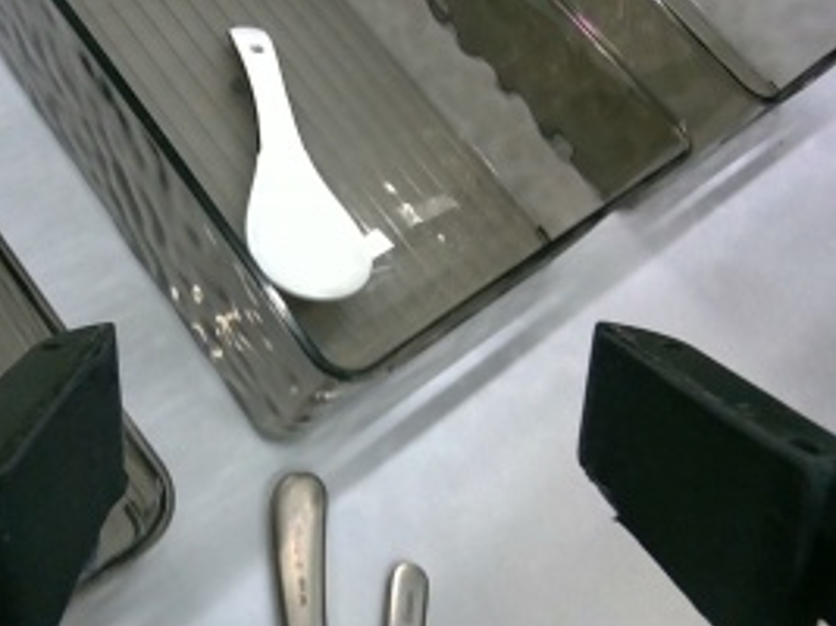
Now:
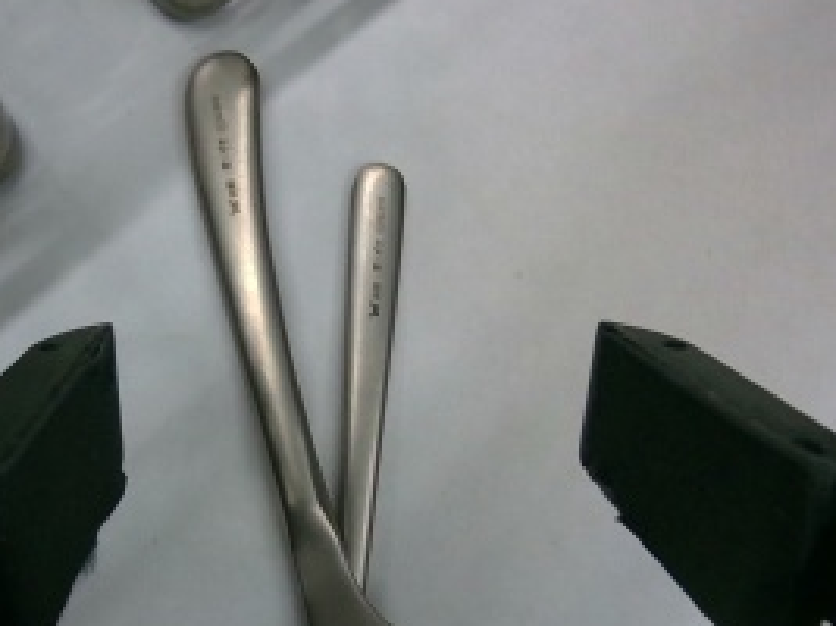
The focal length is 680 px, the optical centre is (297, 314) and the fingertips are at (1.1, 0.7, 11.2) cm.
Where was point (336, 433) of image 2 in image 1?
out of view
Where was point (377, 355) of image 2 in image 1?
out of view
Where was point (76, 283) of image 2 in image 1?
out of view
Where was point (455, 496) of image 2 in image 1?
out of view
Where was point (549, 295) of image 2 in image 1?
out of view
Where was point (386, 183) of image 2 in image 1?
[415, 580]
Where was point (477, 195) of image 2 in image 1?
[482, 592]
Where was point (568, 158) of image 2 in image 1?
[549, 563]
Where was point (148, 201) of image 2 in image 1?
[234, 583]
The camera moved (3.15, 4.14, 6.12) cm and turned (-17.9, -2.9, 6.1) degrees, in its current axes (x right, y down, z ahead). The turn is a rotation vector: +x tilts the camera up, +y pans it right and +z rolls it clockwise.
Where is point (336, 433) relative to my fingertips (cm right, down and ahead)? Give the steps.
Same point in image 1: out of view, so can't triangulate
Depth ≈ 15.8 cm
Right of the camera = (x - centre x) · depth / focal length = (336 - 297) · 15.8 / 680 = 0.9 cm
Down from the camera = (y - centre y) · depth / focal length = (433 - 314) · 15.8 / 680 = 2.8 cm
Offset = (right, down, depth) - fingertips = (0.9, 2.8, 15.8) - (1.1, 0.7, 11.2) = (-0.2, 2.1, 4.6) cm
Between the fingers? no
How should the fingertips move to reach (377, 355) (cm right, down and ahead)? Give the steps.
Same point in image 1: out of view, so can't triangulate
Depth ≈ 16.0 cm
Right of the camera = (x - centre x) · depth / focal length = (377 - 297) · 16.0 / 680 = 1.9 cm
Down from the camera = (y - centre y) · depth / focal length = (355 - 314) · 16.0 / 680 = 1.0 cm
Offset = (right, down, depth) - fingertips = (1.9, 1.0, 16.0) - (1.1, 0.7, 11.2) = (0.8, 0.3, 4.8) cm
Between the fingers? no
